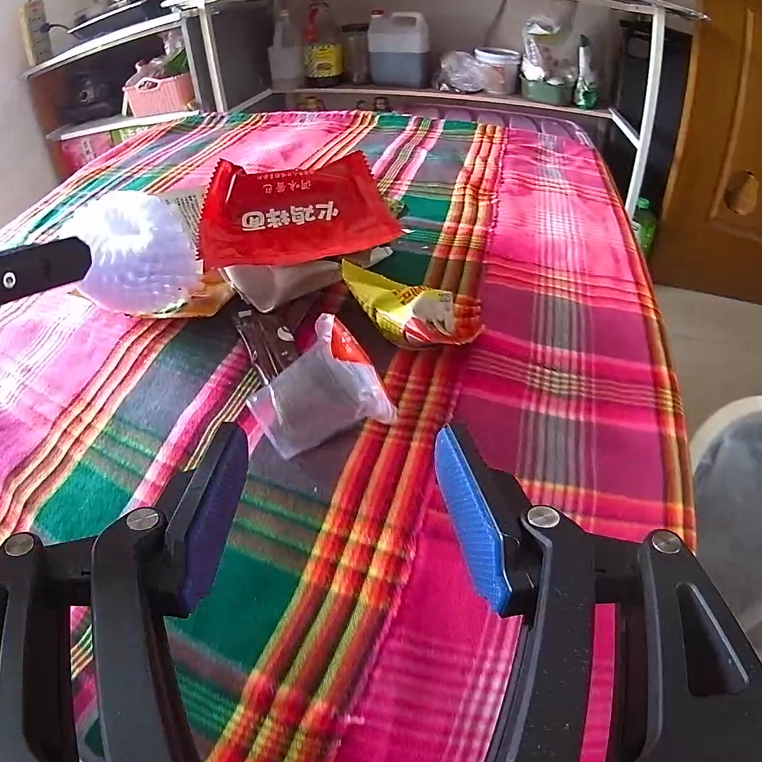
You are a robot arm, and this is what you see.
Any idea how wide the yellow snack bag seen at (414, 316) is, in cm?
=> 2.6 cm, roughly.
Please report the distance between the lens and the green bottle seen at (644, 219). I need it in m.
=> It's roughly 0.851 m from the lens.
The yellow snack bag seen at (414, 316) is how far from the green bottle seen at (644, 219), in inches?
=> Straight line: 40.1 in.
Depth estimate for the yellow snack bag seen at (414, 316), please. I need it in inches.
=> Roughly 6.6 in.
